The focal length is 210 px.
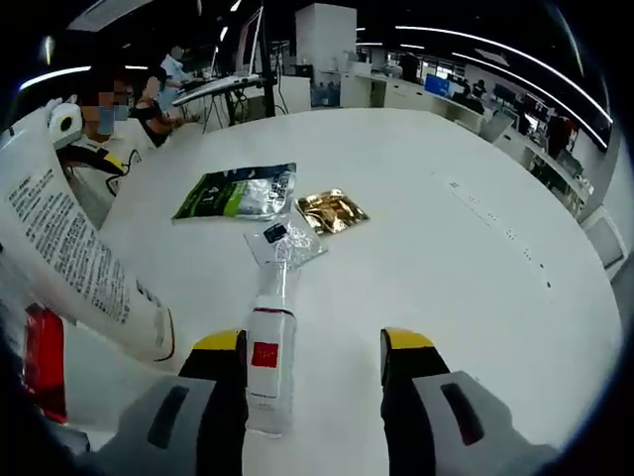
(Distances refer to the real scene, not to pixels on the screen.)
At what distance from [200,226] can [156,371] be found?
168 millimetres

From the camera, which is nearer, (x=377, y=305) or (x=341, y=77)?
(x=377, y=305)

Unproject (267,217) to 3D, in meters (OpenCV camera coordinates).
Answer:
(-0.051, -0.024, 0.229)

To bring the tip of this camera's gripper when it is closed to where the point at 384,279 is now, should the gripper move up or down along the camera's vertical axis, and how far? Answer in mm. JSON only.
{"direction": "up", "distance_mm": 20}

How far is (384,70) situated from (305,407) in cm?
441.3

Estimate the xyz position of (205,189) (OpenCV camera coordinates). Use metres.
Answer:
(-0.159, -0.072, 0.274)

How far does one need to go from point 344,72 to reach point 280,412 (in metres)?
3.938

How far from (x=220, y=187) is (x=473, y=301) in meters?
0.337

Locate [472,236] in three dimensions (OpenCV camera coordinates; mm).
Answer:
(198, -3, 208)

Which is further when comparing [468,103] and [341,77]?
[341,77]

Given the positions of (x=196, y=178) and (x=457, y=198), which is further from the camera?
(x=196, y=178)

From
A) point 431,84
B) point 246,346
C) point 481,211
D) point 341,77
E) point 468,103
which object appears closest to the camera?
point 246,346

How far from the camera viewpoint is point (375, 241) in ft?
0.673

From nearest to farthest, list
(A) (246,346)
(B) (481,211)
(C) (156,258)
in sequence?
1. (A) (246,346)
2. (C) (156,258)
3. (B) (481,211)

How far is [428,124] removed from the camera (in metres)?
0.551

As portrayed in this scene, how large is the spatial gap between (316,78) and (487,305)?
4.266 m

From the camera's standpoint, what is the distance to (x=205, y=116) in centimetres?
135.4

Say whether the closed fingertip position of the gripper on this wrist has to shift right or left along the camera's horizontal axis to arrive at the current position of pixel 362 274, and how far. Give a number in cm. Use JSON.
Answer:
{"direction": "right", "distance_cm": 3.1}

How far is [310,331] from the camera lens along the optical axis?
0.146 metres

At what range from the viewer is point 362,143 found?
38.0 cm

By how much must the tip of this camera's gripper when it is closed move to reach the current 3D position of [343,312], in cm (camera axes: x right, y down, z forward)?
(1.2, 0.2, 2.8)

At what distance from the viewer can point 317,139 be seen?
39.1 cm

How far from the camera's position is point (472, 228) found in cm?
21.7

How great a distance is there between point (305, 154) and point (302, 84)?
1855 millimetres

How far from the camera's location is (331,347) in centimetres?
13.7

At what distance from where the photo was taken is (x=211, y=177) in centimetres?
30.0

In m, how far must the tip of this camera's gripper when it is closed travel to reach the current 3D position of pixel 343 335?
0.025
